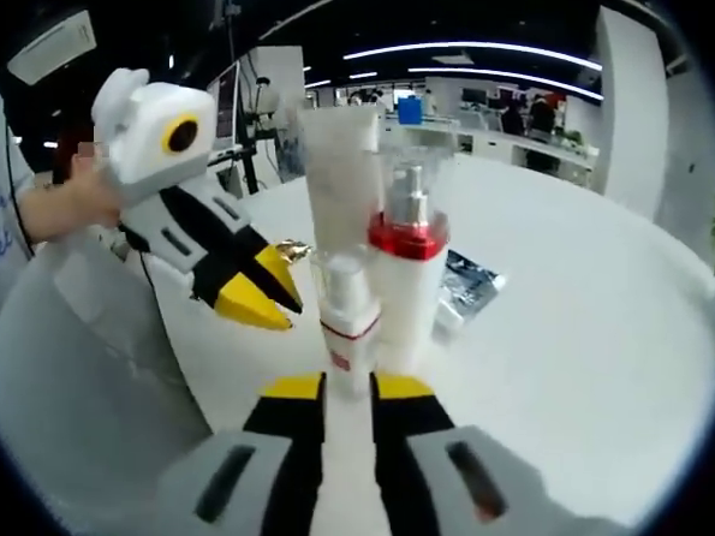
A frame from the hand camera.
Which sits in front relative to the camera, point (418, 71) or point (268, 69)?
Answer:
point (268, 69)
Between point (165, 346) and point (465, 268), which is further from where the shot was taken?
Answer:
point (465, 268)
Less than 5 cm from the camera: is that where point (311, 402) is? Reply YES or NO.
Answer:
NO
